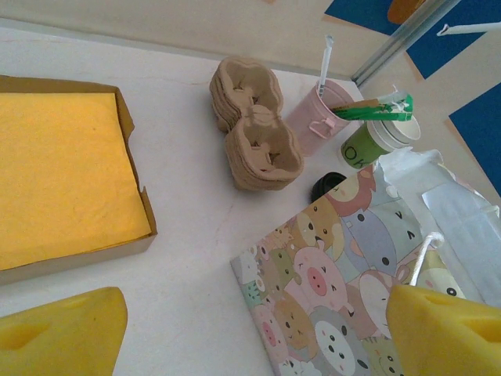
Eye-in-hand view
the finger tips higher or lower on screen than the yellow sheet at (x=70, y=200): lower
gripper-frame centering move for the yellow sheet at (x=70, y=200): left 0.202 m; down 0.087 m
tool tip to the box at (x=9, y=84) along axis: 0.284 m
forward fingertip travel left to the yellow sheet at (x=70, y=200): 0.227 m
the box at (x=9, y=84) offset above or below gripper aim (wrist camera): up 0.029 m
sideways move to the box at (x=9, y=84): left 0.272 m
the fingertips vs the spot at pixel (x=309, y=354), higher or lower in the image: higher
